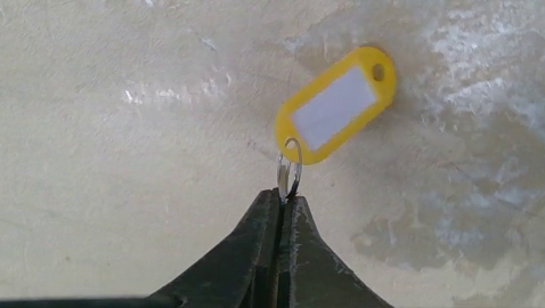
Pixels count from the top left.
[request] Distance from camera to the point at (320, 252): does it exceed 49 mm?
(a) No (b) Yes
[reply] b
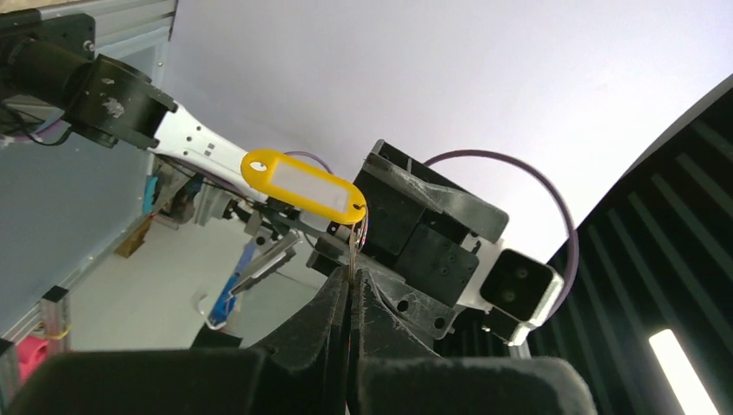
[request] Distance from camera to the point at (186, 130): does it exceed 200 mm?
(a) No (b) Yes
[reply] b
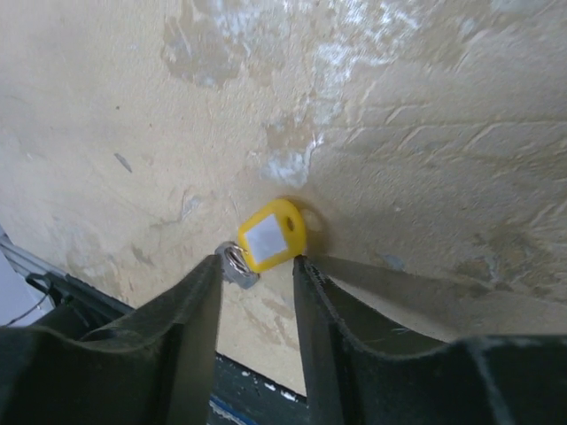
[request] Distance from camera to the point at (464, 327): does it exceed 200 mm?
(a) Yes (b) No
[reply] b
